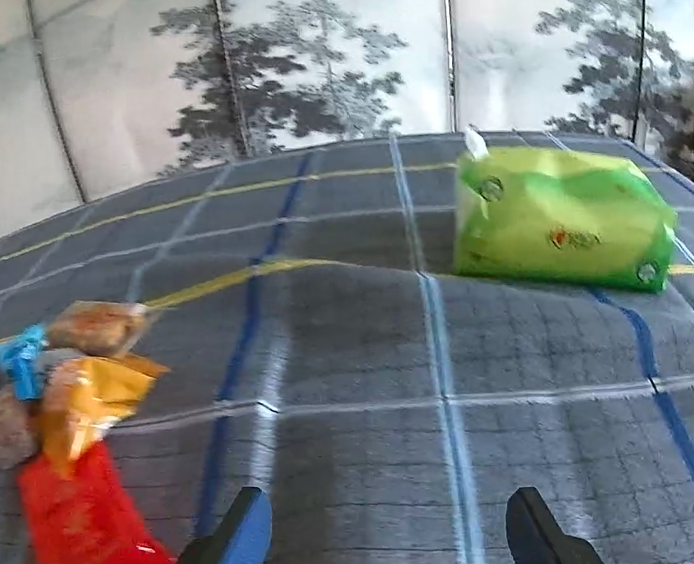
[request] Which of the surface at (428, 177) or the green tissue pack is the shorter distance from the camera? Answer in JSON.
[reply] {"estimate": "green tissue pack"}
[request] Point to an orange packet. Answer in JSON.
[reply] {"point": [96, 409]}
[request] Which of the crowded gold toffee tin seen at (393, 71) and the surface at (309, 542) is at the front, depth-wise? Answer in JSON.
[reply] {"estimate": null}
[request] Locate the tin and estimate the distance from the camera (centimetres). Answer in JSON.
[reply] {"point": null, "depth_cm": null}
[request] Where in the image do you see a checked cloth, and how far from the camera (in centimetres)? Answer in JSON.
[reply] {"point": [537, 431], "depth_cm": 16.3}
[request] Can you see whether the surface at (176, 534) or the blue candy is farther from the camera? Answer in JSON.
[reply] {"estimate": "blue candy"}
